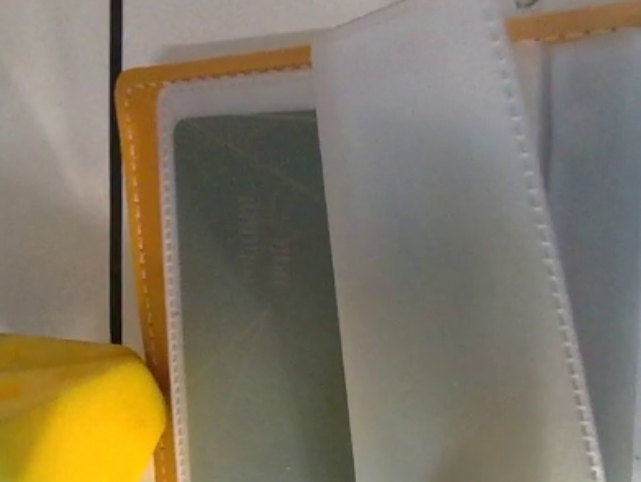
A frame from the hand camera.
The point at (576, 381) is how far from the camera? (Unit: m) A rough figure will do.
0.08
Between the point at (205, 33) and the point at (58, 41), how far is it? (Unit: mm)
42
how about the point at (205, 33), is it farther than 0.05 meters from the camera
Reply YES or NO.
YES
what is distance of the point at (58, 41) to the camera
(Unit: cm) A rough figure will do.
14
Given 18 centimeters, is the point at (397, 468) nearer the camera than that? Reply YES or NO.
YES
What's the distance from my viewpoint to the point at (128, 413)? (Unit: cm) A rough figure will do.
11
